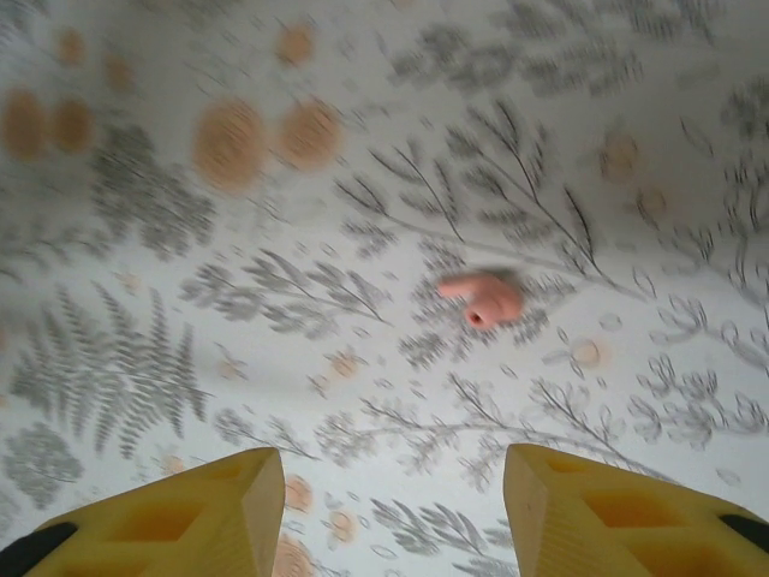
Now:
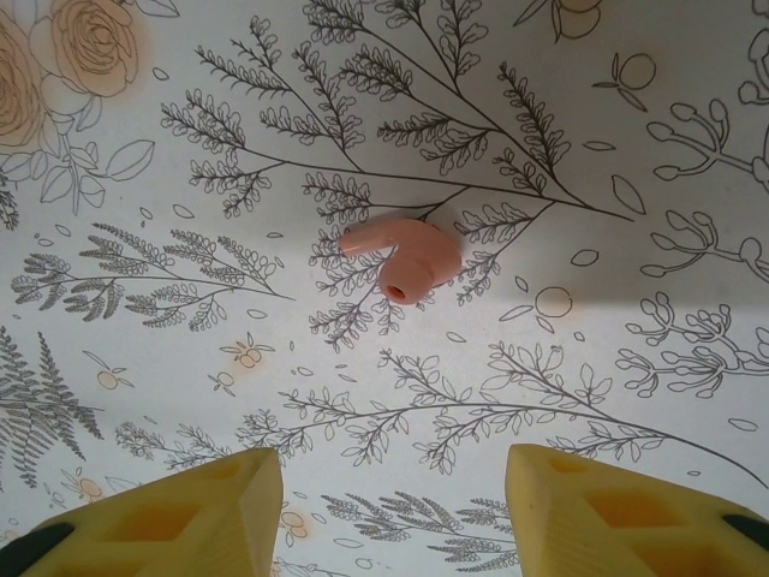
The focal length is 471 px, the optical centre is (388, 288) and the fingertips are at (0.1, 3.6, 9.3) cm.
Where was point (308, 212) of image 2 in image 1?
[418, 263]
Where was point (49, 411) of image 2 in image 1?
[170, 391]
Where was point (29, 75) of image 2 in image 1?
[255, 149]
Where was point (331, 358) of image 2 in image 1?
[409, 376]
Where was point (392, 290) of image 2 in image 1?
[472, 316]
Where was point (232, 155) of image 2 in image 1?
[374, 217]
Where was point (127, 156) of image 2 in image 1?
[302, 209]
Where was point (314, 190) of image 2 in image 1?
[425, 248]
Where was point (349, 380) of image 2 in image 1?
[419, 395]
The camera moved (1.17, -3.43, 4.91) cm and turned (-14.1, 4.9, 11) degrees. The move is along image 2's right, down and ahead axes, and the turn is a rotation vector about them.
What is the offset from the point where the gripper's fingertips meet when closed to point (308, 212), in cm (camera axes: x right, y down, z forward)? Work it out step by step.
In image 1: (418, 263)
Lens distortion: small
With the camera's turn undone = (418, 263) rotated by (14.1, -4.9, -11) degrees = (361, 142)
Disparity in y = 142 - 212 = -70 px
Pixels from centre = 142 - 288 = -146 px
Depth = (focal length * move down - pixels from centre * move ahead) / disparity = (471 * (-3.43) - (-146) * 4.91) / (-70) = (-1615.53 - (-716.86)) / (-70) = -898.67 / (-70) = 12.8 cm
Right of the camera = (x - centre x) * depth / focal length = (308 - 388) * 12.8 / 471 = -2.2 cm
Down from the camera = (y - centre y) * depth / focal length = (212 - 288) * 12.8 / 471 = -2.1 cm
Offset = (right, down, depth) - fingertips = (-2.2, -2.1, 12.8) - (0.1, 3.6, 9.3) = (-2.3, -5.7, 3.5) cm
Between the fingers? no
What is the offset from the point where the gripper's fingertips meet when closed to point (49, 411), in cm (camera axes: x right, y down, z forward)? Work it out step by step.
In image 1: (170, 391)
Lens distortion: small
With the camera's turn undone = (170, 391) rotated by (14.1, -4.9, -11) degrees = (141, 320)
Disparity in x = 141 - 49 = 92 px
Pixels from centre = 141 - 388 = -247 px
Depth = (focal length * move right - pixels from centre * move ahead) / disparity = (471 * 1.17 - (-247) * 4.91) / 92 = (551.07 - (-1212.77)) / 92 = 1763.84 / 92 = 19.2 cm
Right of the camera ~ -14.0 cm
Down from the camera ~ 5.1 cm
Offset = (right, down, depth) - fingertips = (-14.0, 5.1, 19.2) - (0.1, 3.6, 9.3) = (-14.1, 1.5, 9.9) cm
Between the fingers? no
